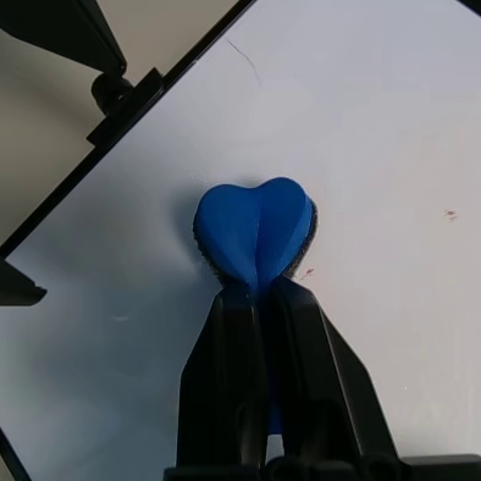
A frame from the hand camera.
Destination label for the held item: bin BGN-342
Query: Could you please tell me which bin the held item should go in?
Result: The held item should go in bin BGN-342.
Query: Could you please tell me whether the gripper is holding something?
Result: Yes, the gripper is holding an object between its jaws.
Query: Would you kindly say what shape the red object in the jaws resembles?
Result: It's blue, not red, and resembles a heart.
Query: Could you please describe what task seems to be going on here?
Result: The gripper seems to be wiping marks off a white surface with an eraser.
Query: width of the blue eraser @ column 254, row 225?
Result: Probably around 37 mm.
